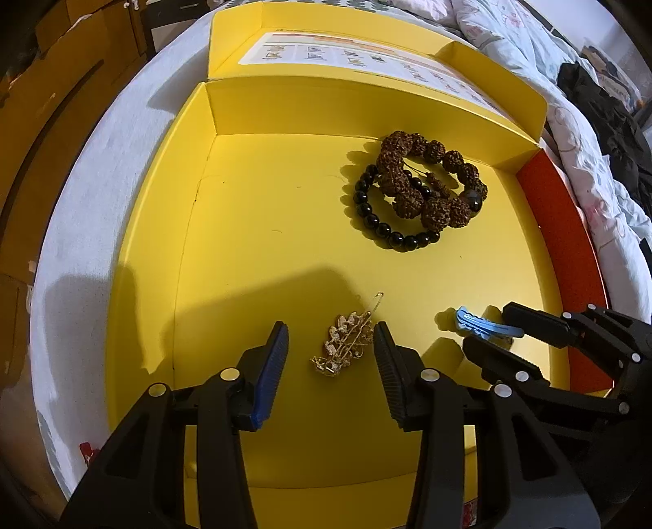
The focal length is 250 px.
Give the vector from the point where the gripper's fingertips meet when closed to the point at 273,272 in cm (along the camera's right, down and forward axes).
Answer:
(-3.0, -3.1, 0.6)

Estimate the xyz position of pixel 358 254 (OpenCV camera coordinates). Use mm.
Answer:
(18, -7, 147)

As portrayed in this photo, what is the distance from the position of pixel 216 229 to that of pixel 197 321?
57 mm

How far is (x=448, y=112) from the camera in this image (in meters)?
0.161

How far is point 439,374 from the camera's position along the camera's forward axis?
73 mm

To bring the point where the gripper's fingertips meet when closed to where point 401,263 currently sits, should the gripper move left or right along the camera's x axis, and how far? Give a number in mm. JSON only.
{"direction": "right", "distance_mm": 45}

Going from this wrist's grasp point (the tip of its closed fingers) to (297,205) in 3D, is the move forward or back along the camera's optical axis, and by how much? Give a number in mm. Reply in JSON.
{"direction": "forward", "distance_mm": 25}

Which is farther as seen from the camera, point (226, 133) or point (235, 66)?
point (226, 133)

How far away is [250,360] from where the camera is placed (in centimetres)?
8.8

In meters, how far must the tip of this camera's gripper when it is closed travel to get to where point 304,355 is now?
0.018

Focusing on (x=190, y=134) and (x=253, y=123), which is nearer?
(x=190, y=134)

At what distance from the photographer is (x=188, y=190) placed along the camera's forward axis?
0.136 m

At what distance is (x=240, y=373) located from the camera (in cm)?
7.6

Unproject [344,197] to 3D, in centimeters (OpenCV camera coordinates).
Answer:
(1.1, -4.5, 16.2)

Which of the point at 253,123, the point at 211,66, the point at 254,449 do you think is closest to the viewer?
the point at 254,449

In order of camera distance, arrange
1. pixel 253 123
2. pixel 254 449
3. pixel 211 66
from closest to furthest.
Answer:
pixel 254 449 < pixel 211 66 < pixel 253 123

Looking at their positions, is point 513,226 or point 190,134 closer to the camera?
point 190,134

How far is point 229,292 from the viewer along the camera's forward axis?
130 millimetres

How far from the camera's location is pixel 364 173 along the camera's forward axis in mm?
161

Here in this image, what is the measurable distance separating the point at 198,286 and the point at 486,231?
20.7 centimetres

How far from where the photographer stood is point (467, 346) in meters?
0.123

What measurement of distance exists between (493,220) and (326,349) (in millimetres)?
171

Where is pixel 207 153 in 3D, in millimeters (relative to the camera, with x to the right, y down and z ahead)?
(-90, -84, 160)

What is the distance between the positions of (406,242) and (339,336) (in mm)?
69

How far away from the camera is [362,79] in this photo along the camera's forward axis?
0.145 metres

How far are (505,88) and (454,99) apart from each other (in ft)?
0.461

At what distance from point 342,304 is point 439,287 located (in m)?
0.063
